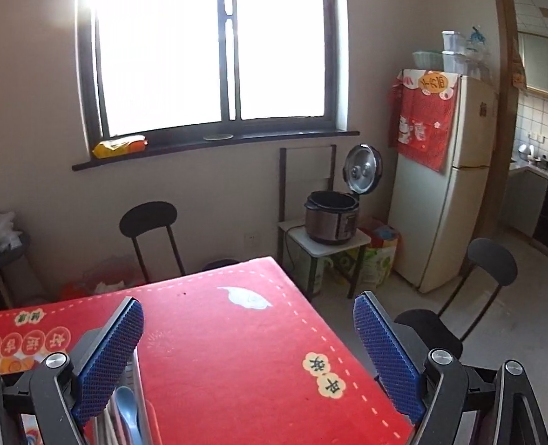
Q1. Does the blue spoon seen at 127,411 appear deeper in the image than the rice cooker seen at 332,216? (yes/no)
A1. No.

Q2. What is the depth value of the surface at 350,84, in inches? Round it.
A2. 60 inches.

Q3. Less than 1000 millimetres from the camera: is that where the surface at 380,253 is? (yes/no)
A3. No.

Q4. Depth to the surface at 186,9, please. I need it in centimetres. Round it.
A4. 108 centimetres.

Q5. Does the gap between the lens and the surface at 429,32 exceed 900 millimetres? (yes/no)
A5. Yes.

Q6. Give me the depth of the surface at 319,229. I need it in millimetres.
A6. 1415 millimetres.

